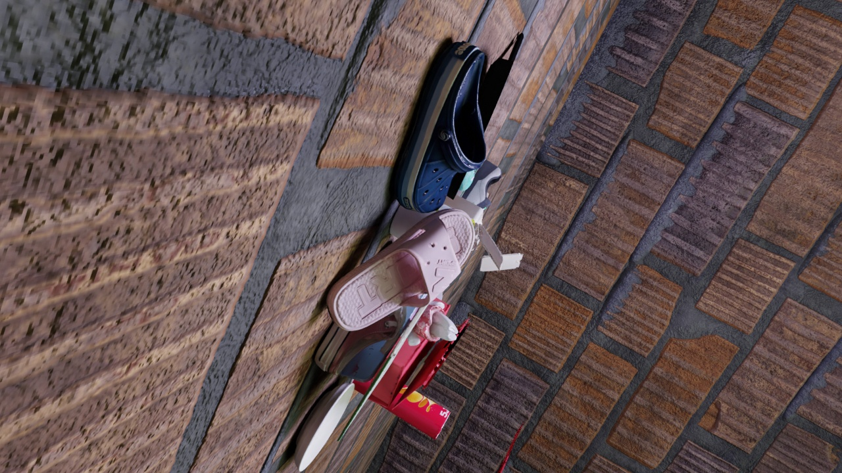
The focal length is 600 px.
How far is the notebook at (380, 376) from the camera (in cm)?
97.0
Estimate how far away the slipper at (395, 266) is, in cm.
80.5
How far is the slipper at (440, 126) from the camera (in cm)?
76.5
